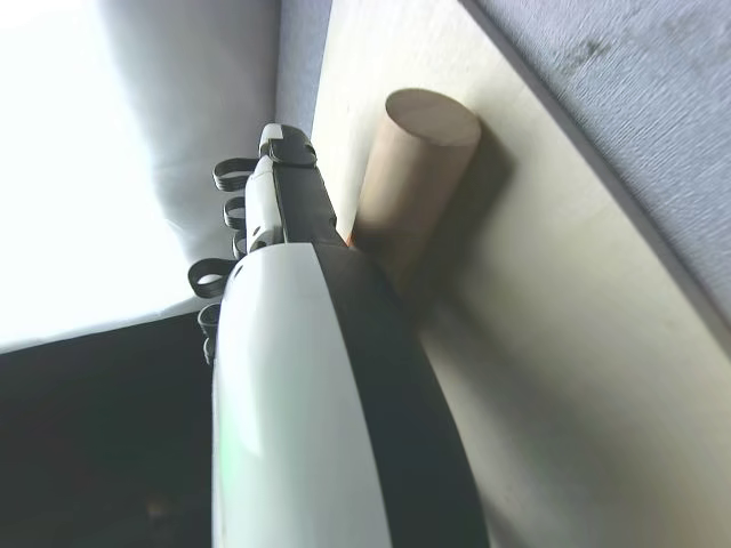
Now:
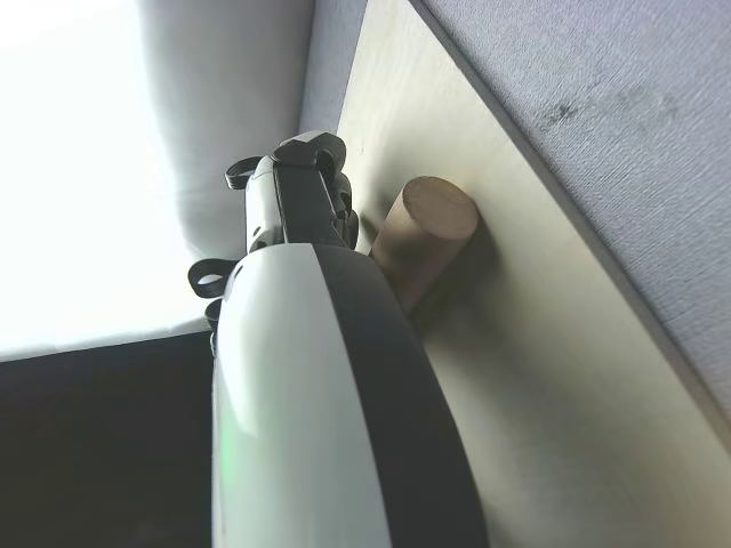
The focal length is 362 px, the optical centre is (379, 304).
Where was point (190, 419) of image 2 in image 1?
[189, 402]
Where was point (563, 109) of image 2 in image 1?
[592, 45]
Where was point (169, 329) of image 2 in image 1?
[159, 312]
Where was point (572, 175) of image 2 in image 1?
[603, 128]
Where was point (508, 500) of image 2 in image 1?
[524, 487]
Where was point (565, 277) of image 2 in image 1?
[595, 251]
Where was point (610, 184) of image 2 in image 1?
[652, 137]
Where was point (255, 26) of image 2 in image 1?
out of view
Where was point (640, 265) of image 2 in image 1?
[687, 235]
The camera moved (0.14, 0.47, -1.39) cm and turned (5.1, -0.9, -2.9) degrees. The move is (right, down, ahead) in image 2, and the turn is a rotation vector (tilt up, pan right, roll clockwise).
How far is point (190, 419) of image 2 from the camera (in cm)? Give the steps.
In image 1: (189, 402)
Lens distortion: small
Corrected for the turn = (189, 402) rotated by (-5.1, 0.9, 2.9) degrees = (186, 427)
Shift in y = 427 - 419 = 8 px, too small to triangulate
Depth by eye ≈ 51.5 cm
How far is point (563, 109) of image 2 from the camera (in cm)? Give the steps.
In image 1: (592, 45)
Lens distortion: too large to triangulate
Depth by eye ≈ 9.2 cm
